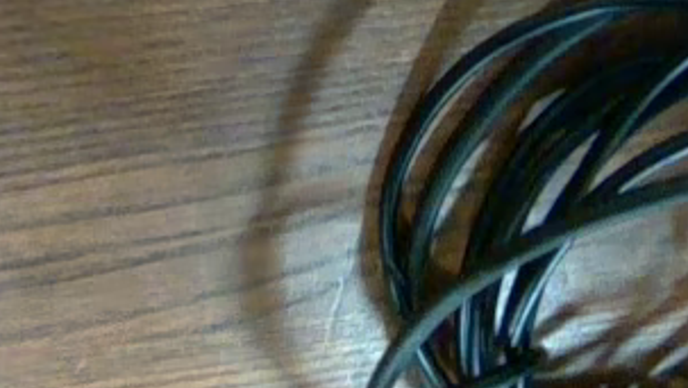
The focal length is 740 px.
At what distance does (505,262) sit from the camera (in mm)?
133

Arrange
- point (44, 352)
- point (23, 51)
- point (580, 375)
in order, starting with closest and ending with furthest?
point (23, 51), point (44, 352), point (580, 375)

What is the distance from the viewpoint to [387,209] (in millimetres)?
135

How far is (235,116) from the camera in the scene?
0.392 feet

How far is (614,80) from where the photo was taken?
13.8cm

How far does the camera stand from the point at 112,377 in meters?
0.13

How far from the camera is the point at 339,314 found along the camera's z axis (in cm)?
14.3

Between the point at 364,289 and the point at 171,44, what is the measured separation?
60 mm

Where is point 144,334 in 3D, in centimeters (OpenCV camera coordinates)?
(-3.6, 2.5, 13.0)

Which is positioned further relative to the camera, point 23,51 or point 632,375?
point 632,375

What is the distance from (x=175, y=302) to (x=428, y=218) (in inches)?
1.89

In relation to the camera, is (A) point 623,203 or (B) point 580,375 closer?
(A) point 623,203

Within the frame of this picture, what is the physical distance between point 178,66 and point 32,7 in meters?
0.02

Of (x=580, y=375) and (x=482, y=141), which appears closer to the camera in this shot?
(x=482, y=141)

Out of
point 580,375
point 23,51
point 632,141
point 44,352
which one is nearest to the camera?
point 23,51

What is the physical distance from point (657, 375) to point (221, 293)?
4.36 inches

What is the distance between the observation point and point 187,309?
13.1 cm

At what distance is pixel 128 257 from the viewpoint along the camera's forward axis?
0.12 meters

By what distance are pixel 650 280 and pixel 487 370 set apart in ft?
0.15

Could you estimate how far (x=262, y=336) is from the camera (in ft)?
0.46

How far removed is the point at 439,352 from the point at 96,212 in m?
0.07

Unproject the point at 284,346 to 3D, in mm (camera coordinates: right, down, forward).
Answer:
(-12, 29, 141)

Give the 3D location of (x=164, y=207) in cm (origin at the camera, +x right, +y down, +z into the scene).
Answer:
(-3.0, 0.2, 12.2)
